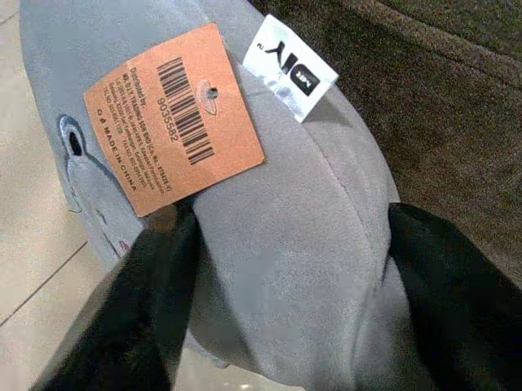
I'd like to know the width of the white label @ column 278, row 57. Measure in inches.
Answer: Approximately 0.5 inches.
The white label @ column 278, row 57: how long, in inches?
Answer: Approximately 0.9 inches.
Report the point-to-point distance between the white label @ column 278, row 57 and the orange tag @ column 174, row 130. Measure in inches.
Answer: Approximately 1.2 inches.
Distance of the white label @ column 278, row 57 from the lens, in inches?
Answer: Approximately 3.1 inches.
